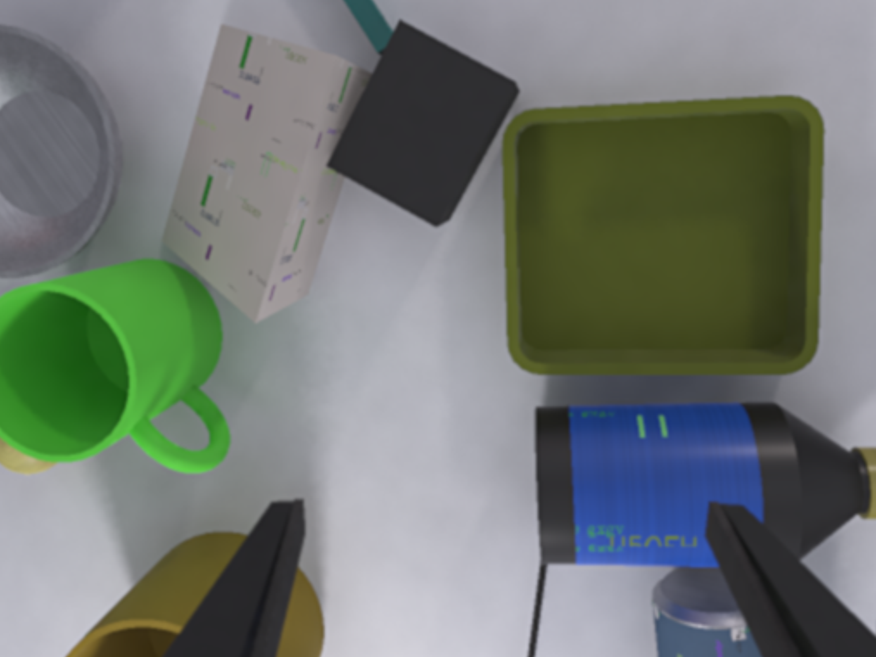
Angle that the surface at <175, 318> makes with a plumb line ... 0°
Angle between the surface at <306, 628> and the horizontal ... 90°
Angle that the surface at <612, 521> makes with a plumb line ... 86°
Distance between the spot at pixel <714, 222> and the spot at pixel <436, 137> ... 13.4 centimetres
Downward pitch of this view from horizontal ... 76°
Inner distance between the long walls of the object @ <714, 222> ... 10.6 centimetres
